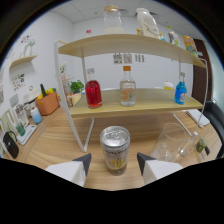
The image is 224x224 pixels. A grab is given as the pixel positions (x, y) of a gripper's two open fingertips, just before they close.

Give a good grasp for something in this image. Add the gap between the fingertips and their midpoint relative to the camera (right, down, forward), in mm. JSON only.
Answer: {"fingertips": [[97, 146], [134, 143]], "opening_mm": 73, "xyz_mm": [7, 64, 161]}

